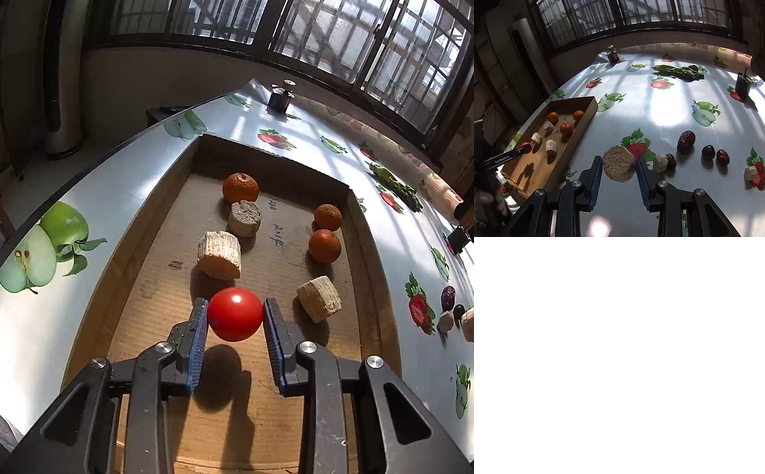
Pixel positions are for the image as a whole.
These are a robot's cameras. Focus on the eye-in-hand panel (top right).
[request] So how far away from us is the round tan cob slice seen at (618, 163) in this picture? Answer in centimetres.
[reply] about 10 cm
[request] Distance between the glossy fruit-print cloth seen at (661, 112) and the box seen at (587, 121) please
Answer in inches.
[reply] about 7 in
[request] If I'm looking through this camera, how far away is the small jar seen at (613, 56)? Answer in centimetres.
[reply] about 63 cm
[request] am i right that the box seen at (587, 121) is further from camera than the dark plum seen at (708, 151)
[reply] yep
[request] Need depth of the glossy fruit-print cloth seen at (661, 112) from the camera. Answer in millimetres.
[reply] about 283 mm
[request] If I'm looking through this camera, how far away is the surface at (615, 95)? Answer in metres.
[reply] about 0.38 m
